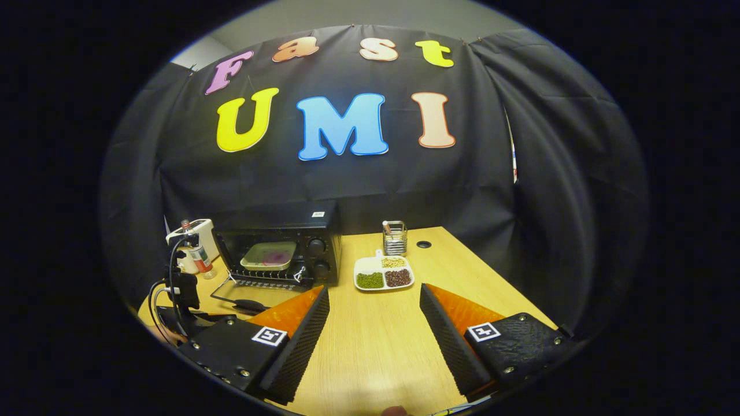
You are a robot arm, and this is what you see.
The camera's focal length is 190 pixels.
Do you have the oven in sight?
yes
